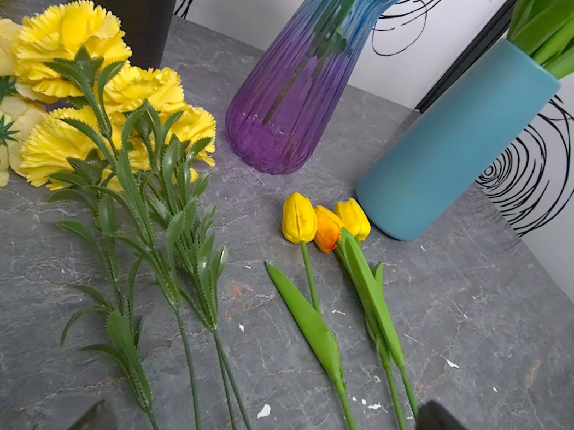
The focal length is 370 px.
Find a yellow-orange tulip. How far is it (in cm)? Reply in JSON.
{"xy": [298, 213], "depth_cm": 34.4}
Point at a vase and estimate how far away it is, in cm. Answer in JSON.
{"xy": [280, 109], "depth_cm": 36.3}
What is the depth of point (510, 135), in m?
0.36
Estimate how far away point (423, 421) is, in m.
0.09
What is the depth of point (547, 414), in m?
0.39
